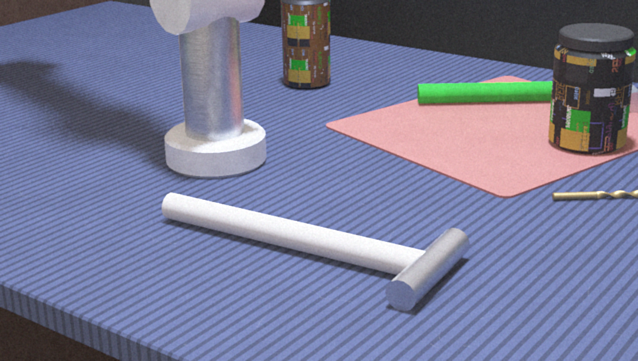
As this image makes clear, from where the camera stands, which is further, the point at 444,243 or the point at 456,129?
the point at 456,129

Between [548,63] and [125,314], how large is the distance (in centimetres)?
102.3

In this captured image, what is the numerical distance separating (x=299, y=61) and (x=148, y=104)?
8.22 inches

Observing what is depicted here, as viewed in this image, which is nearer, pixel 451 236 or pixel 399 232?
pixel 451 236

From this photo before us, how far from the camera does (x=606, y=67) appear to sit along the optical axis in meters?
1.034

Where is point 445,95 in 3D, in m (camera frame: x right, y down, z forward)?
(0.160, -0.109, 1.243)

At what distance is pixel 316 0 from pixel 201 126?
1.095 feet

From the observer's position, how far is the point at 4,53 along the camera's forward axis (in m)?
1.545

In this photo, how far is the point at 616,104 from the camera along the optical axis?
1.054 meters

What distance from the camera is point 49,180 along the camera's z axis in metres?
1.043

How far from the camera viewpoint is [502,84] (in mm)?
1247

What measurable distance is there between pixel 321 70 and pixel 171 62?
274mm

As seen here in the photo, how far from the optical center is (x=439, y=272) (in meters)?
0.797

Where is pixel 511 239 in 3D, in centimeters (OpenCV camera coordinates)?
(17.5, 5.4, 88.9)

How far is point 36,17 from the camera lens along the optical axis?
1.782 m

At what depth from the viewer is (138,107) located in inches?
50.10

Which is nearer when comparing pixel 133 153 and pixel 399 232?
pixel 399 232
